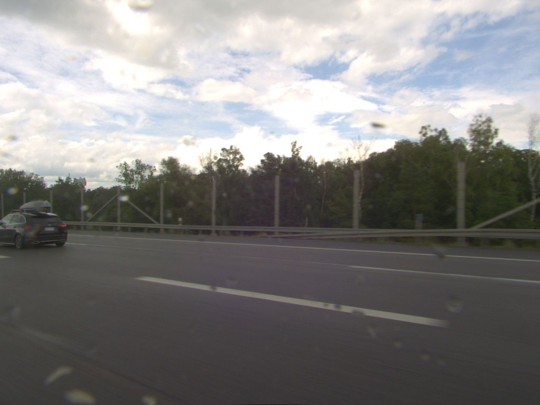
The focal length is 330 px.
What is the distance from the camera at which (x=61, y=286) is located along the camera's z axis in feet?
21.4

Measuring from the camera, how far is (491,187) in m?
44.5

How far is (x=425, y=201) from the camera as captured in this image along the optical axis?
44478 mm

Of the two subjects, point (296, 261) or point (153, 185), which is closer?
point (296, 261)

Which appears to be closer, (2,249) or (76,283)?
(76,283)

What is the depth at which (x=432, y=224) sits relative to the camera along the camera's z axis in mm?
46465

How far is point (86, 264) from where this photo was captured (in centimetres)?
925

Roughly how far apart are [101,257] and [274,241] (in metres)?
8.35

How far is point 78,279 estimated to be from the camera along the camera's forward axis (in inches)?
286

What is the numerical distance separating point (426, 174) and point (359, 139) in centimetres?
1106

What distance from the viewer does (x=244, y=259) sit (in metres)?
10.1

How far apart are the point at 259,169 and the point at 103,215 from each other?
41.2 m

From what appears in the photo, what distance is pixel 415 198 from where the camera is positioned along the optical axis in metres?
44.2

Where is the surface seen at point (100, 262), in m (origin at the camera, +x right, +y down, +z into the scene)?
(-5.01, 1.71, 9.73)

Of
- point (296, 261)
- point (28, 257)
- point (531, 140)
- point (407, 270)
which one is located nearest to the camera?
point (407, 270)

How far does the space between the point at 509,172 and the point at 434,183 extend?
9.10 metres

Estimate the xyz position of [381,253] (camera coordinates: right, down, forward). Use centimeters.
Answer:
(401, 177, 1185)

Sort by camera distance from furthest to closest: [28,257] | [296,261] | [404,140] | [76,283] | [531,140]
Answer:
[404,140]
[531,140]
[28,257]
[296,261]
[76,283]

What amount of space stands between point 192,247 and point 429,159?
45686 millimetres

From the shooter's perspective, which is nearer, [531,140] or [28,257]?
[28,257]

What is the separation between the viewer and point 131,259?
33.3ft

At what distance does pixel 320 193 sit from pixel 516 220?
1587 inches

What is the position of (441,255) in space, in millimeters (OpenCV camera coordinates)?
(5881, 1748, 11368)
